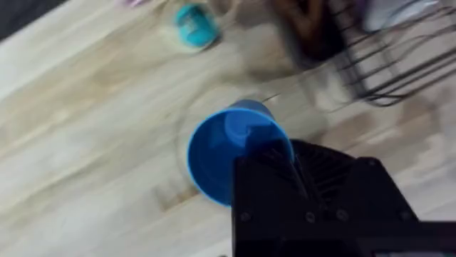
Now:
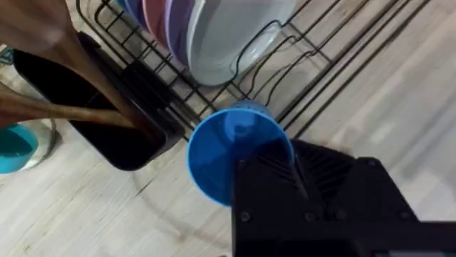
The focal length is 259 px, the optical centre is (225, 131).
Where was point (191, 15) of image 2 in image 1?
out of view
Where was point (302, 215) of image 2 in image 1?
on the gripper
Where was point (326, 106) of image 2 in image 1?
[446, 79]
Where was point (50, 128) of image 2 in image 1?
[216, 28]
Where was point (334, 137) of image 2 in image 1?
[441, 108]
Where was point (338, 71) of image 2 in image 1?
out of view
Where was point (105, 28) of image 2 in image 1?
out of view
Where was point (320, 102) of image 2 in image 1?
[440, 75]
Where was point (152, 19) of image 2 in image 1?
out of view
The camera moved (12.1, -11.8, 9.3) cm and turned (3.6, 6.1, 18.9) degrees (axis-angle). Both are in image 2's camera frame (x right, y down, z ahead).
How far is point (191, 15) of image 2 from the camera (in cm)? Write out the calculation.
Match in image 1: out of view, so can't triangulate
Estimated depth ≈ 20.8 cm
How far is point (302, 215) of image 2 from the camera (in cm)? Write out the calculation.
Match in image 1: it moves with the camera, so can't triangulate
Estimated depth ≈ 11.8 cm
